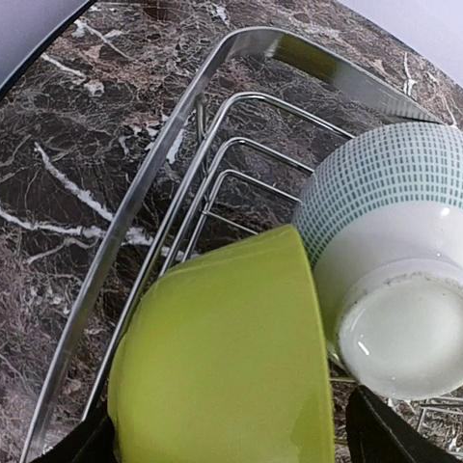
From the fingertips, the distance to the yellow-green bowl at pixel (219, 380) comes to 1.5 inches.
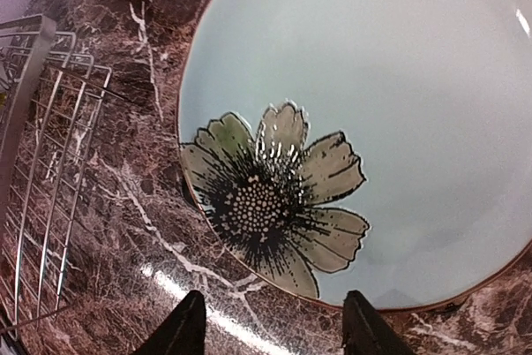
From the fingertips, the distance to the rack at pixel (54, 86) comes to 16.1 inches.
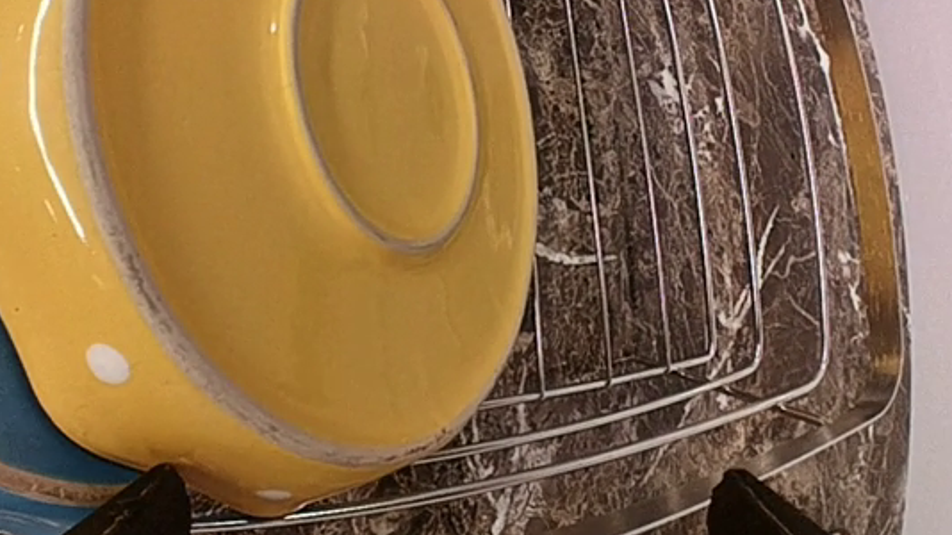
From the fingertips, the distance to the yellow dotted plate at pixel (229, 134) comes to 2.9 inches.
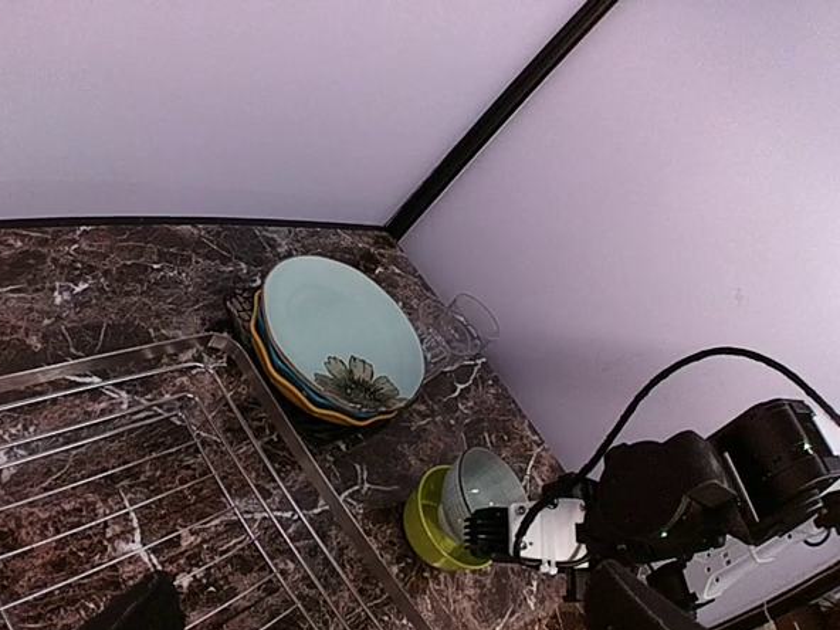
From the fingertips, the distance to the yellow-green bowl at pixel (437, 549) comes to 13.8 inches.
